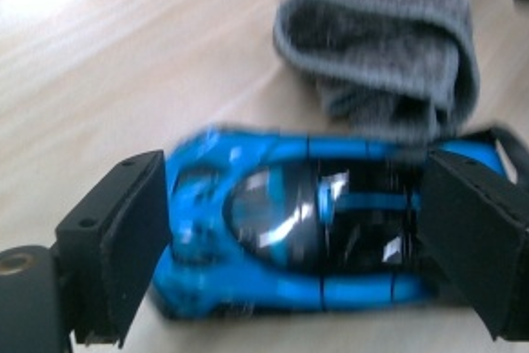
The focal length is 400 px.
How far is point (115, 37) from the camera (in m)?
0.190
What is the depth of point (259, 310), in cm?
12.5
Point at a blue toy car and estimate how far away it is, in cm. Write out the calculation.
Position in the image: (295, 206)
Edge pixels: (286, 135), (295, 309)
Span in the image = √((295 − 286)² + (309 − 135)²) = 174 px
True span ≈ 6.1 cm
Depth = focal length × true span ÷ span in the image = 400 × 6.1 ÷ 174 = 14.0 cm
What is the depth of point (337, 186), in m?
0.136
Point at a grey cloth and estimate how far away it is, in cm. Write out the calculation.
Position in the image: (373, 26)
Edge pixels: (275, 38), (471, 38)
Span in the image = 471 − 275 = 196 px
True span ≈ 7.9 cm
Depth = focal length × true span ÷ span in the image = 400 × 7.9 ÷ 196 = 16.1 cm
